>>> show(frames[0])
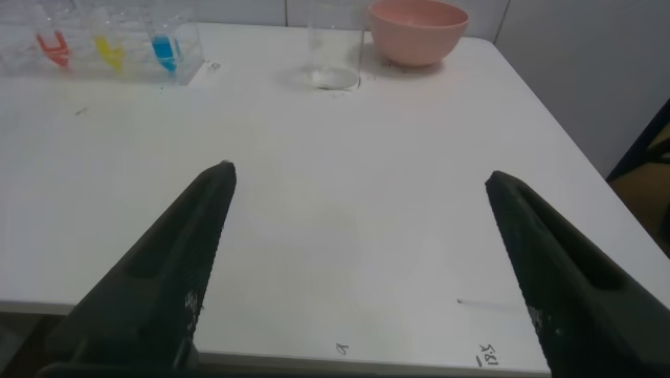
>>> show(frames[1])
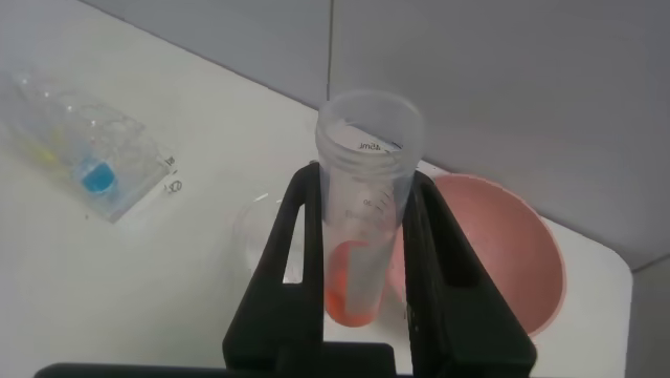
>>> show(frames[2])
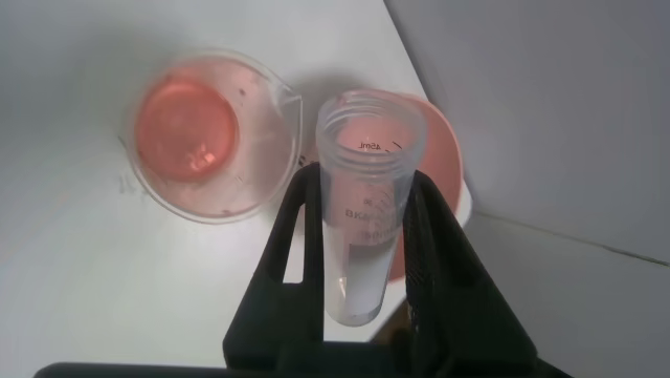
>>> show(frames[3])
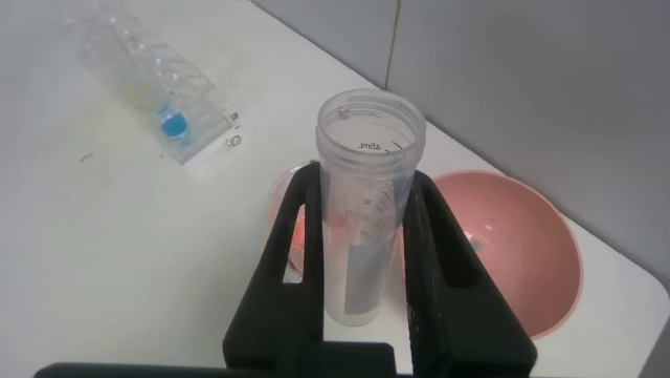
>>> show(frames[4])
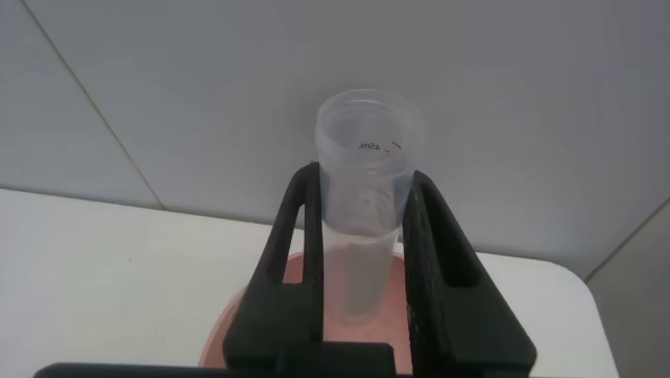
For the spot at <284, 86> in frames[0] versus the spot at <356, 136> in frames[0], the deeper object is the spot at <284, 86> in frames[0].
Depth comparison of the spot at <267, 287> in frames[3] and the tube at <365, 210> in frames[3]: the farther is the tube at <365, 210> in frames[3].
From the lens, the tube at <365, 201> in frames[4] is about 11.2 cm away.
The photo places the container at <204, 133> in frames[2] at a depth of 24.6 cm.
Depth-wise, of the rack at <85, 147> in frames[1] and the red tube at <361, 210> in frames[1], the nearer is the red tube.
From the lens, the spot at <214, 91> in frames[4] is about 21.9 cm away.
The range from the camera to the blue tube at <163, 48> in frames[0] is 43.1 cm.
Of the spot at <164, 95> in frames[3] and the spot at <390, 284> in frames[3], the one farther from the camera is the spot at <164, 95> in frames[3].
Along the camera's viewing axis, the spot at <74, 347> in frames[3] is 32.2 cm out.
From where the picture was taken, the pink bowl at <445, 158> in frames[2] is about 30.0 cm away.
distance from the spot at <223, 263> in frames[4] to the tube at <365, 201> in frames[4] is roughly 21.8 cm
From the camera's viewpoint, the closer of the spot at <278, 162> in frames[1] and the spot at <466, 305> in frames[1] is the spot at <466, 305> in frames[1].
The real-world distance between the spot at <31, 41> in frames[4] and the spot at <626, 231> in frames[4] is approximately 42.4 cm.
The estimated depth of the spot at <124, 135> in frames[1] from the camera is 38.6 cm.
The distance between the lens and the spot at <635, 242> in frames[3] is 33.7 cm.
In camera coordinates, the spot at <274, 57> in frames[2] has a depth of 26.7 cm.
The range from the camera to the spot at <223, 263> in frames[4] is 29.4 cm.
